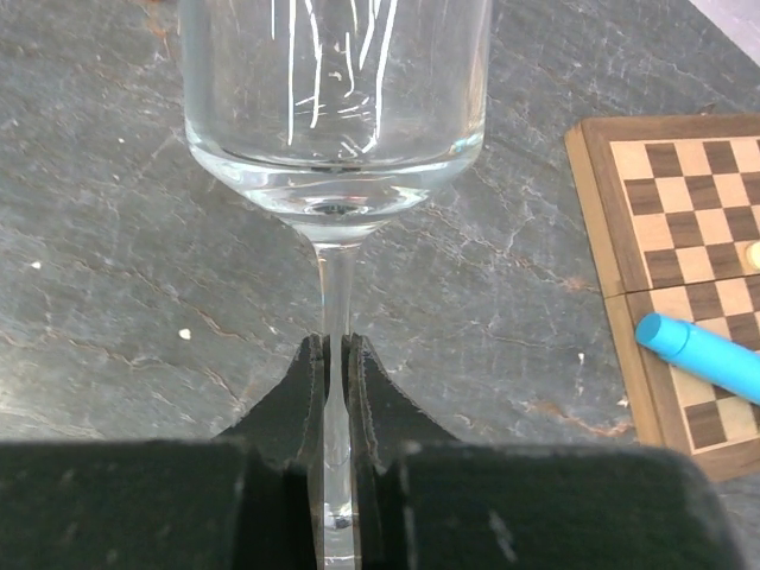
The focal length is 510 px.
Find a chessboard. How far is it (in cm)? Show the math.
Pixel: (701, 184)
Edges: (707, 116), (717, 479)
Span in pixels = √((717 − 707)² + (479 − 116)²) = 363 px
True span ≈ 29.8 cm
Depth = focal length × true span / span in pixels = 510 × 29.8 / 363 = 41.9 cm
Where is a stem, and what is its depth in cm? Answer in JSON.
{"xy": [337, 255], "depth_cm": 11.5}
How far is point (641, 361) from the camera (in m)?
0.373
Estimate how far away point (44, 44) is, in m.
0.339
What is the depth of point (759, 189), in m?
0.434
